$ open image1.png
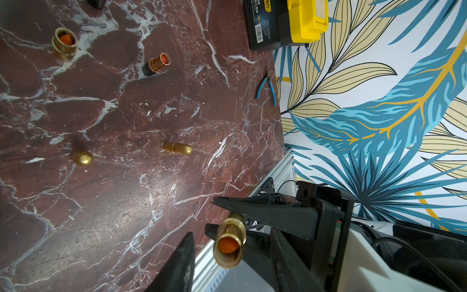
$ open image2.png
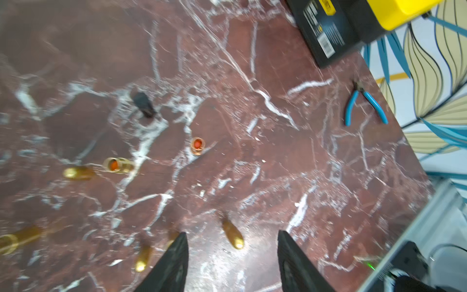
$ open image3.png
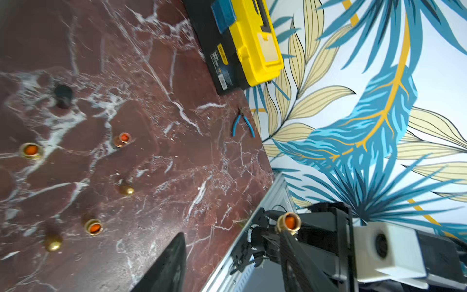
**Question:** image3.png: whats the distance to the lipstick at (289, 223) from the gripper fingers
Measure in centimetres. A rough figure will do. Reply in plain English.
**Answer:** The straight-line distance between the gripper tips and the lipstick at (289, 223) is 9cm.

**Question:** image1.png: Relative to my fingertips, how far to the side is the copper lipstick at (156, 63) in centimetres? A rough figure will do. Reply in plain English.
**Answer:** Measured sideways from the fingers, the position of the copper lipstick at (156, 63) is 11cm to the left.

